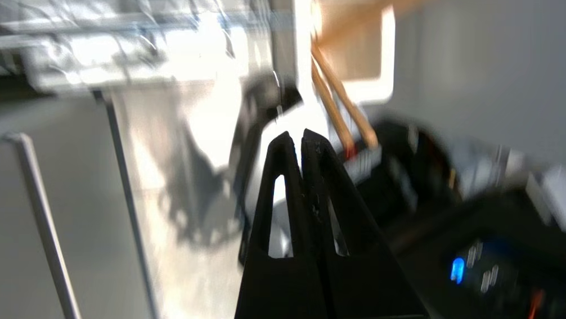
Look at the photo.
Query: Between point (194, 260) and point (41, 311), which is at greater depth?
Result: point (194, 260)
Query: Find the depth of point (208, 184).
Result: 905 mm
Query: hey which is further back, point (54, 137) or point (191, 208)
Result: point (191, 208)
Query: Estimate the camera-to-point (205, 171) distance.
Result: 892 mm
